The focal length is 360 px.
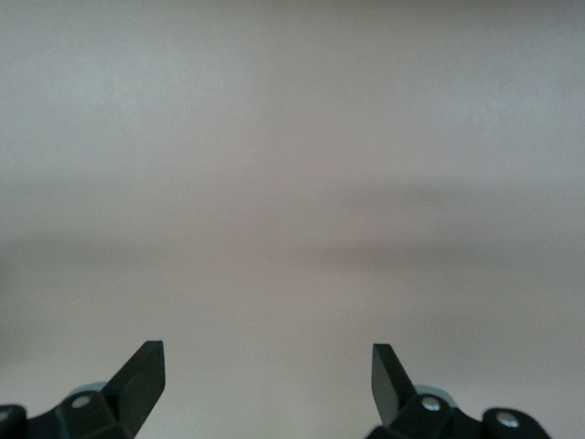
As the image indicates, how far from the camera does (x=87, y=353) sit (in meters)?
0.566

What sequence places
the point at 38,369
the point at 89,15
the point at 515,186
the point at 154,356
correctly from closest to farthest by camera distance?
the point at 154,356, the point at 89,15, the point at 515,186, the point at 38,369

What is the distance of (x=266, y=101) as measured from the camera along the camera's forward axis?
18.45 inches

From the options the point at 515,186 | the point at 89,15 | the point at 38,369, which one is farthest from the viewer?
the point at 38,369

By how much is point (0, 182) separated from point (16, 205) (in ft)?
0.120

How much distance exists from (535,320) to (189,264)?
0.550 m

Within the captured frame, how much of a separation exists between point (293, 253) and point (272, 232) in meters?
0.045

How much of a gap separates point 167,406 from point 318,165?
1.562 ft

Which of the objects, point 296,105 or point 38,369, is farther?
point 38,369

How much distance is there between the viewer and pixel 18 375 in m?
0.575

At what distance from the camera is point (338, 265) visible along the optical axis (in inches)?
20.93

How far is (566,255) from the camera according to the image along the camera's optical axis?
20.94 inches

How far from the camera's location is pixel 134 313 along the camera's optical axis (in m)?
0.548

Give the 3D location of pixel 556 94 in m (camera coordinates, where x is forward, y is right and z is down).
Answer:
(0.471, 0.351, -0.170)

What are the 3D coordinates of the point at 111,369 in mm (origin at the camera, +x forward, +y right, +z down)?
(575, -300, 244)

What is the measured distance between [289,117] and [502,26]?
29.6 centimetres

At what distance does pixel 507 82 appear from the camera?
466 millimetres

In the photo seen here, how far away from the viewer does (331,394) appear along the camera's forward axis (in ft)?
1.945

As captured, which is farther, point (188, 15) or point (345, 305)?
point (345, 305)

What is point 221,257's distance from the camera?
52.6 centimetres

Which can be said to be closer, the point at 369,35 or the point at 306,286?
the point at 369,35

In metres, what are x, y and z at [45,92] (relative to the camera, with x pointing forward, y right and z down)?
(0.462, -0.330, -0.169)

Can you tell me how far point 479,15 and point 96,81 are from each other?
50.1cm
